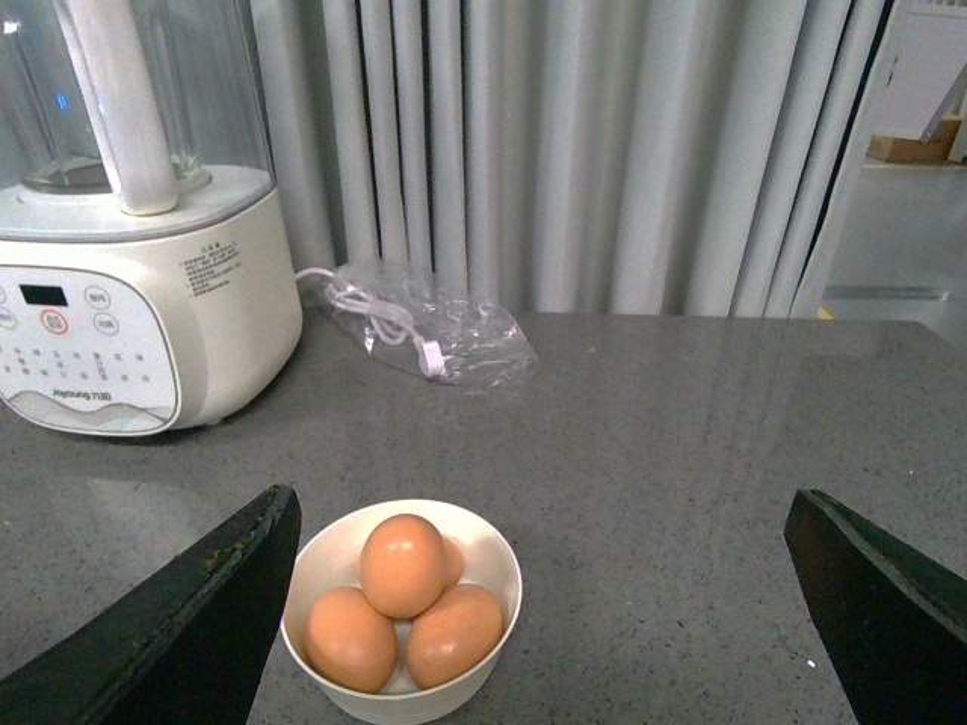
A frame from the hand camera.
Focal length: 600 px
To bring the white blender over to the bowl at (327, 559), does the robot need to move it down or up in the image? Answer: down
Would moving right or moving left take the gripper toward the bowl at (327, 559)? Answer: left
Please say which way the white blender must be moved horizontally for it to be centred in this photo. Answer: right
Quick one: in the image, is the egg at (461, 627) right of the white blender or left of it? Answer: right
